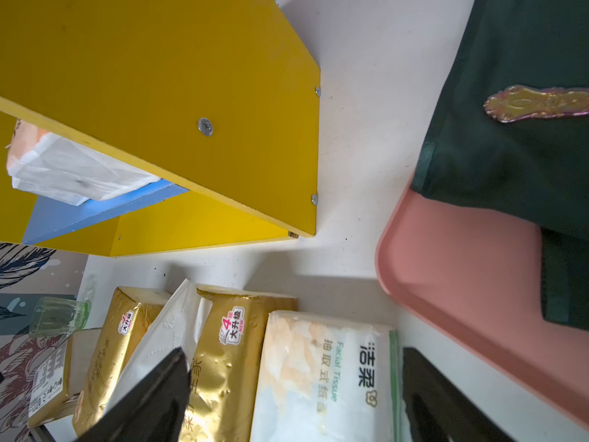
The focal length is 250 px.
The pink tray at <458, 258> to the right of the gripper?
Options: Yes | No
Yes
Seen from the wrist camera, is moving the pink tray at <458, 258> toward the dark green cloth at <557, 172> a move to the right or to the left?
Options: left | right
right
Which direction in the image, down or up, should the pink tray at <458, 258> be moved toward the iridescent spoon at <517, 103>?
Options: down | up
up
In the camera view, which horizontal direction from the gripper is the iridescent spoon at <517, 103> in?
Options: left | right
right
